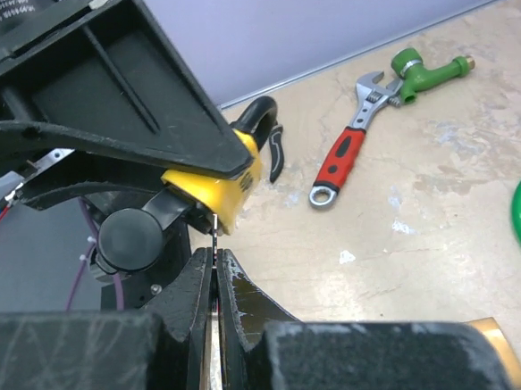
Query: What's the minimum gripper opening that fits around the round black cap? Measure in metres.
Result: Around 0.021 m
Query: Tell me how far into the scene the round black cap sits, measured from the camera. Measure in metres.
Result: Around 0.132 m
